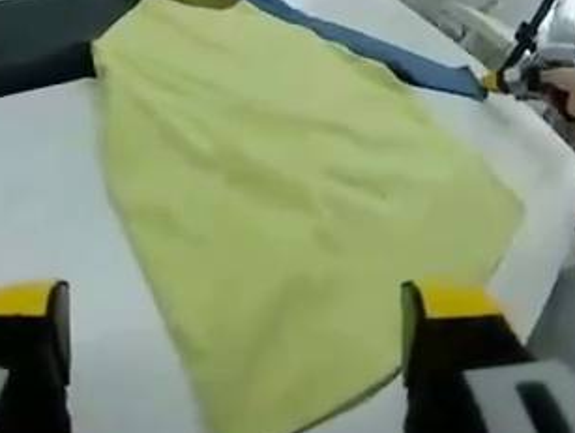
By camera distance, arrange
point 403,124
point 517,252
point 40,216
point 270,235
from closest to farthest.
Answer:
1. point 40,216
2. point 270,235
3. point 517,252
4. point 403,124

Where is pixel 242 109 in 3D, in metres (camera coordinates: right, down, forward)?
(-0.031, -0.074, 0.265)

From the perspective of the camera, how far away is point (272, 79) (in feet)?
1.027

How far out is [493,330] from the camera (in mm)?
86

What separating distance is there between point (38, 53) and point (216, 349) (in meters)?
0.215

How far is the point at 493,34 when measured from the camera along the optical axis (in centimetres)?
183.9

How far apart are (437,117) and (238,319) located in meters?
0.364

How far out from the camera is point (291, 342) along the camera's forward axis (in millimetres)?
174

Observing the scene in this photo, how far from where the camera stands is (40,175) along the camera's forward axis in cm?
16.7

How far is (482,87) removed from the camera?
604 mm

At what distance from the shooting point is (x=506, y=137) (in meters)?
0.510

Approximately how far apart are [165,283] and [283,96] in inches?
7.54

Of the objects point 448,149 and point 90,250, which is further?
point 448,149

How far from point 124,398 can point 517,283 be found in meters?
0.289

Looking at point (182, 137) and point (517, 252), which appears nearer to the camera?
point (182, 137)

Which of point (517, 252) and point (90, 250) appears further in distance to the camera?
point (517, 252)

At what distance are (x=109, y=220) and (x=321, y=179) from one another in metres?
0.135

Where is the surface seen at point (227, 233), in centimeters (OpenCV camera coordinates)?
(-3.0, 0.9, 19.6)

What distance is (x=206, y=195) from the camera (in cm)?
20.5

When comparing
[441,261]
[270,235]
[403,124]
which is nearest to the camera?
[270,235]

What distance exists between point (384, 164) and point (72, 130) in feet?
0.735

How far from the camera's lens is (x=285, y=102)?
0.978 ft

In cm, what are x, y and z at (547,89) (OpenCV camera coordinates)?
(41.0, -16.2, 49.0)
